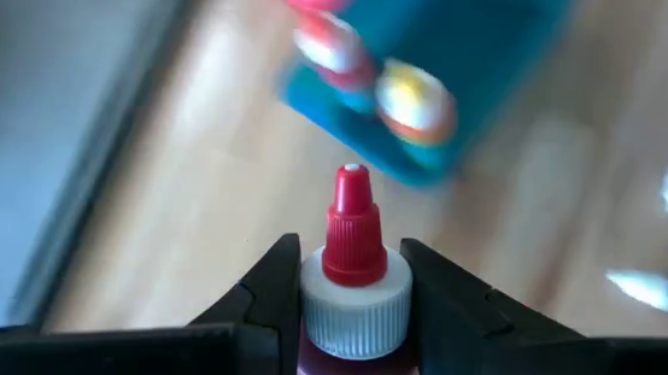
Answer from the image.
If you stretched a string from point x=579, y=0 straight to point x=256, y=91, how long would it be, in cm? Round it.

27cm.

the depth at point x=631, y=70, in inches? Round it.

10in.

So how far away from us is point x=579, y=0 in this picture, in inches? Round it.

11in.

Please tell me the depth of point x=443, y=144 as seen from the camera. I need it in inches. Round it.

9in.

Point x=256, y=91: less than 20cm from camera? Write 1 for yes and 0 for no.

0

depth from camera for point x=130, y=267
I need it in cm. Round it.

38cm.

